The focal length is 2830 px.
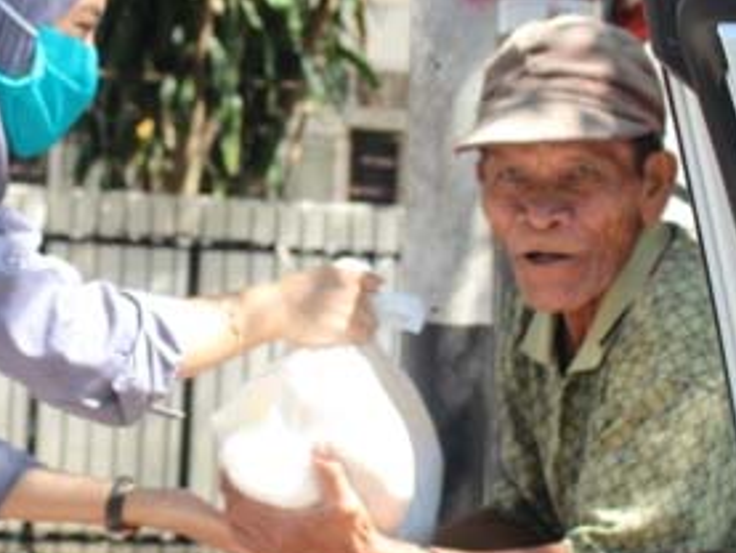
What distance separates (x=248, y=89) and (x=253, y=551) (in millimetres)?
7655

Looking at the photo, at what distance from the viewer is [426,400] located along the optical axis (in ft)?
15.8

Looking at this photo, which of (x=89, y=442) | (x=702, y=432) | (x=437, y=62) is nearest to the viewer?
(x=702, y=432)

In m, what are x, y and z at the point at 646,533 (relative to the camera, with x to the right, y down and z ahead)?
(0.37, 0.34, 3.83)

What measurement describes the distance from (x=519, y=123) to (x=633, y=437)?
0.48 m

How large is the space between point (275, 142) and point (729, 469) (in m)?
8.00

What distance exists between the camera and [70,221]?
10016 mm

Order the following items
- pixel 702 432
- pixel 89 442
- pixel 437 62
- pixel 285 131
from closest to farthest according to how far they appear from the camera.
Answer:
1. pixel 702 432
2. pixel 437 62
3. pixel 89 442
4. pixel 285 131

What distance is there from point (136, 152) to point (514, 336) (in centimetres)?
712

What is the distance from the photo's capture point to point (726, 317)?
2.48 metres

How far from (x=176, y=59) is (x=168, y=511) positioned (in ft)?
24.6

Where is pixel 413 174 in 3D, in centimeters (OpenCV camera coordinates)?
(8, -18, 500)

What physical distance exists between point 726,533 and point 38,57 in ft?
3.68

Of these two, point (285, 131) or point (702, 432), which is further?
point (285, 131)

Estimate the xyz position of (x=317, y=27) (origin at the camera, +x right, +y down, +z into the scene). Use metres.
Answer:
(-0.21, -1.04, 11.85)

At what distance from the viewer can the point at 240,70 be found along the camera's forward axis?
1142cm

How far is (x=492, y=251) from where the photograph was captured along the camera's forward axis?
16.2 ft

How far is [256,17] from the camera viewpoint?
37.4ft

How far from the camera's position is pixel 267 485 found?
3.98 m

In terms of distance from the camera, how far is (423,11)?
5001mm

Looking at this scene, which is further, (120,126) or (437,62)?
(120,126)

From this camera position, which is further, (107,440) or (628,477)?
(107,440)

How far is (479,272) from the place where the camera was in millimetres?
4936
